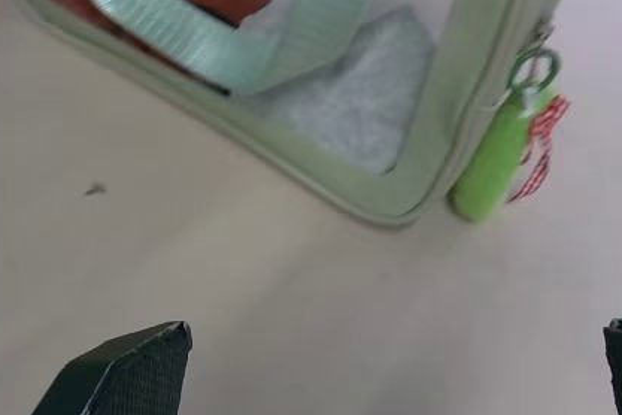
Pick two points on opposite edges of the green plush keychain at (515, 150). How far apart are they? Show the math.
Real size ≈ 7.4 cm
Opposite edges: (481, 219), (560, 60)
Apparent size = √((560 - 481)² + (219 - 60)²) = 178 px
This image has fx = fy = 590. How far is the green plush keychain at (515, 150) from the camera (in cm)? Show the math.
Depth = focal length × real size / apparent size = 590 × 7.4 / 178 = 24.5 cm
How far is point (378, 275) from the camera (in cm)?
24.9
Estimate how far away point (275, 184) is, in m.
0.269
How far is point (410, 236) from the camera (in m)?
0.264
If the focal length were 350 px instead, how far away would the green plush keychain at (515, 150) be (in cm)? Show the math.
Depth = focal length × real size / apparent size = 350 × 7.4 / 178 = 14.6 cm
